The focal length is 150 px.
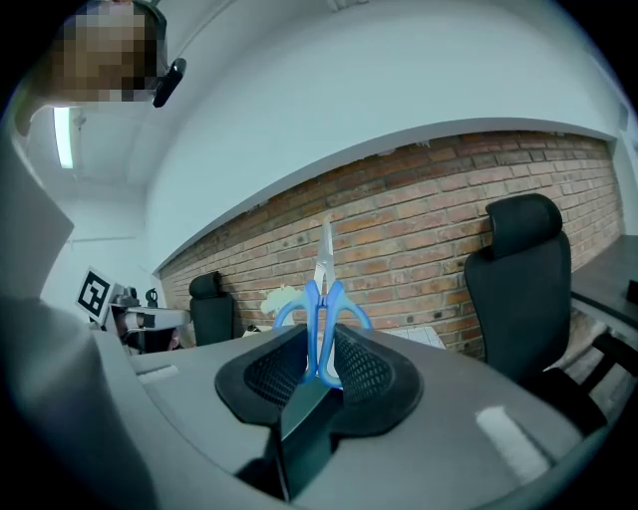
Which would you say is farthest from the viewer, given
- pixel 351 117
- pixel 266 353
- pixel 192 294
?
pixel 192 294

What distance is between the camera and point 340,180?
565mm

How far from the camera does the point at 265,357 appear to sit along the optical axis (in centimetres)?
6.2

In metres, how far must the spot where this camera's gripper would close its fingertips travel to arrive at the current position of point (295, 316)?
0.664

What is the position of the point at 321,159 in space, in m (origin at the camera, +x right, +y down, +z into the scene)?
(0.008, -0.307, 0.452)

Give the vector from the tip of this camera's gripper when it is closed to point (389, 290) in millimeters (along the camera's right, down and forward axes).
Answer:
(270, 91, 415)

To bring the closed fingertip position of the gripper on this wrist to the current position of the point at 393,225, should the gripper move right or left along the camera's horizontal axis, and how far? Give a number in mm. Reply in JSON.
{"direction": "right", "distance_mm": 274}

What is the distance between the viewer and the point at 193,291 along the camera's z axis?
2.951ft

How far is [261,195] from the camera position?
0.606 meters

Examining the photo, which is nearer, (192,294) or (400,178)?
(400,178)

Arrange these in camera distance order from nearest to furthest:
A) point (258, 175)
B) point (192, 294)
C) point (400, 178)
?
point (400, 178), point (258, 175), point (192, 294)

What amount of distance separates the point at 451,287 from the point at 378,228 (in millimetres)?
347

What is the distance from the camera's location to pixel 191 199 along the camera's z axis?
2.694 feet

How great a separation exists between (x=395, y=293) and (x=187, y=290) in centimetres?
190.1

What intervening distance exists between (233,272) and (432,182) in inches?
44.01

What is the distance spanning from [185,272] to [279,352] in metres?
1.844

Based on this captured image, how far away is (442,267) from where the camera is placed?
439 millimetres

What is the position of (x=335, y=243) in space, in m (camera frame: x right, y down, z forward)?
(0.066, -0.034, 0.596)

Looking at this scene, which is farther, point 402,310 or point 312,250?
point 312,250

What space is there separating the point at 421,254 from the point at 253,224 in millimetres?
795

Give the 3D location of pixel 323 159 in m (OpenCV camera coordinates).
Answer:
(0.015, -0.308, 0.454)

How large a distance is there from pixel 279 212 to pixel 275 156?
25.7cm

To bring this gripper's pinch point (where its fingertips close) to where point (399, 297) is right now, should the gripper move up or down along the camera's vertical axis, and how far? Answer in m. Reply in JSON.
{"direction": "down", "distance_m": 0.117}

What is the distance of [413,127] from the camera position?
0.325 meters

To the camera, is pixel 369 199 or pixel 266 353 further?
pixel 369 199

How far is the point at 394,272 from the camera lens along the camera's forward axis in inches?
20.12

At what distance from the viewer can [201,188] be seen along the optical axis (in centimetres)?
75.5
